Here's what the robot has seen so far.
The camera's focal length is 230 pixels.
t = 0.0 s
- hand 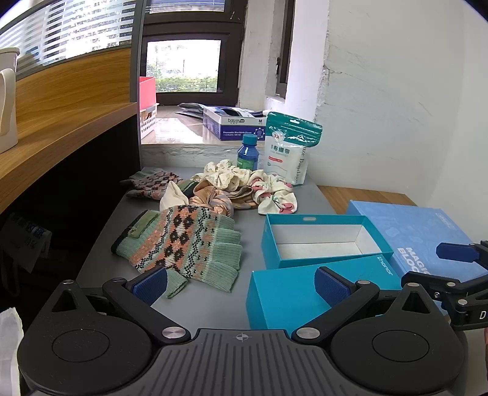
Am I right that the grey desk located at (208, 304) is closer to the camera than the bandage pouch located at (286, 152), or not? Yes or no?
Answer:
Yes
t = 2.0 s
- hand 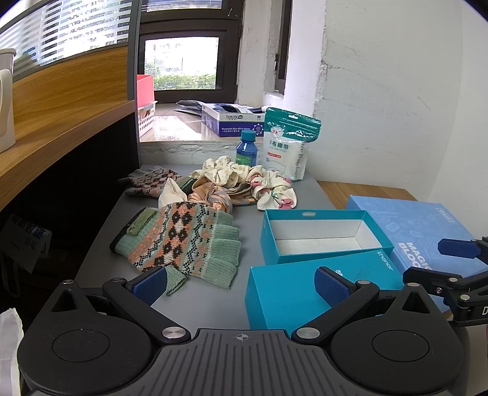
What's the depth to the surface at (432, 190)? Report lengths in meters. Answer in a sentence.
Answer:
It's 0.642 metres away.
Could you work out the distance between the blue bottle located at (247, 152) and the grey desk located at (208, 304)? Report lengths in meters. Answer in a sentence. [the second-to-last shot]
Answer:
They're about 0.304 metres apart.
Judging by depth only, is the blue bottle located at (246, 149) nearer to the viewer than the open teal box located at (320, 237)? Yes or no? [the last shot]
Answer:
No
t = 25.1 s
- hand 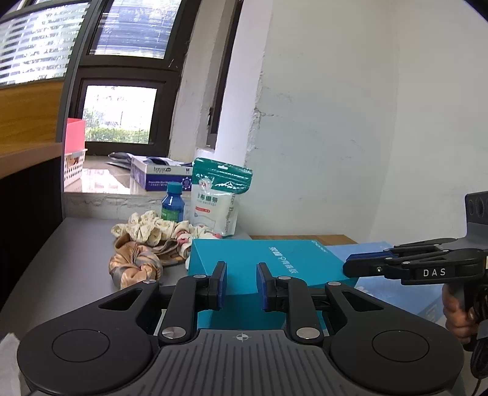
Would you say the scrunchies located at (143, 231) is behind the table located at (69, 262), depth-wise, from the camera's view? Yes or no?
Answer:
Yes
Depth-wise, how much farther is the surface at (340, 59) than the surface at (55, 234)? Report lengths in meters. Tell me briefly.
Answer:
Estimated 0.208 metres.
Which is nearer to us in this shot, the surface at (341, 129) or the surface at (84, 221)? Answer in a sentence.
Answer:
It looks like the surface at (84, 221) is nearer.
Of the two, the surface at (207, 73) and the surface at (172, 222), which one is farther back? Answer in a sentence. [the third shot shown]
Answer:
The surface at (207, 73) is deeper.
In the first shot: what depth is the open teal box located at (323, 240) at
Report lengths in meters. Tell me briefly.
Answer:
Estimated at 0.318 metres.
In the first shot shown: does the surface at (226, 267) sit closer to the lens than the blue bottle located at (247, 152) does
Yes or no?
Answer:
Yes
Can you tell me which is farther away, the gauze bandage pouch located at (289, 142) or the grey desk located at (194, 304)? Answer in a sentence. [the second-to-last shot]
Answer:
I think the gauze bandage pouch.
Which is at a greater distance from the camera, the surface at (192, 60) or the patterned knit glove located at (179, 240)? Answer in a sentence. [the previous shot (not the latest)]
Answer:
The surface at (192, 60) is the farther one.
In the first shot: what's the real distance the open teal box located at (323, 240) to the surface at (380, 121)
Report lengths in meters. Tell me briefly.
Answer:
0.427 metres
